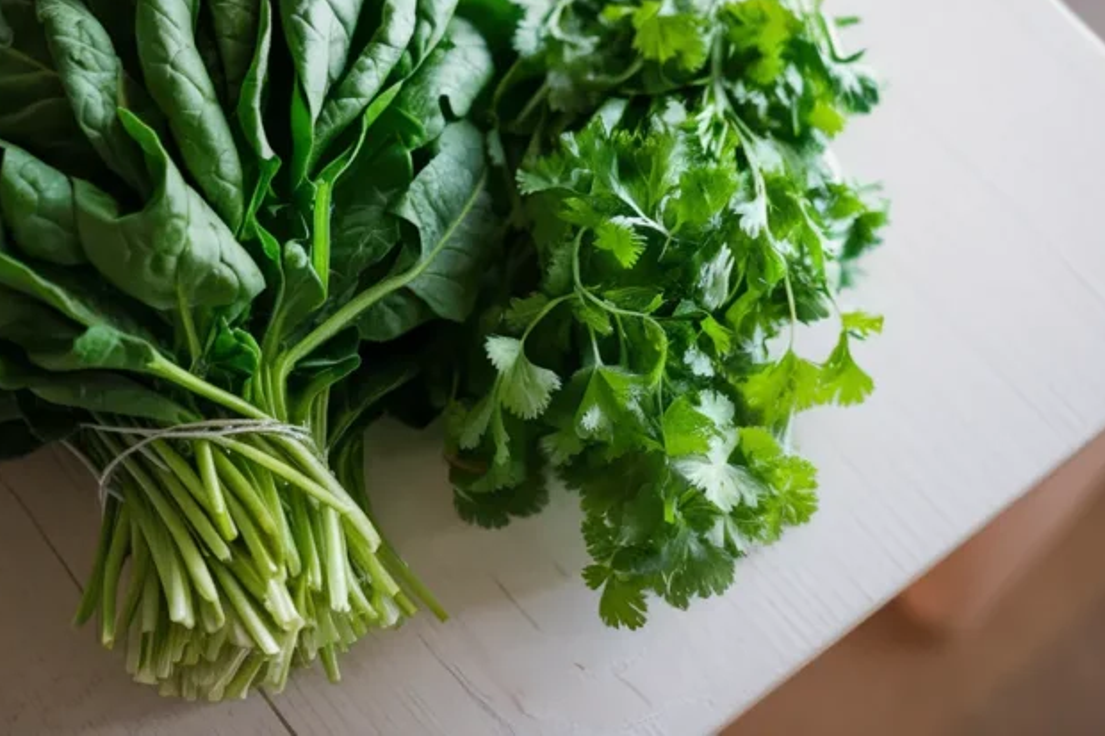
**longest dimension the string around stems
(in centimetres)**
7.3 centimeters

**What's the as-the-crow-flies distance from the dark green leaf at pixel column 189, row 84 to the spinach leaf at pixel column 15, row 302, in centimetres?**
8.1 centimeters

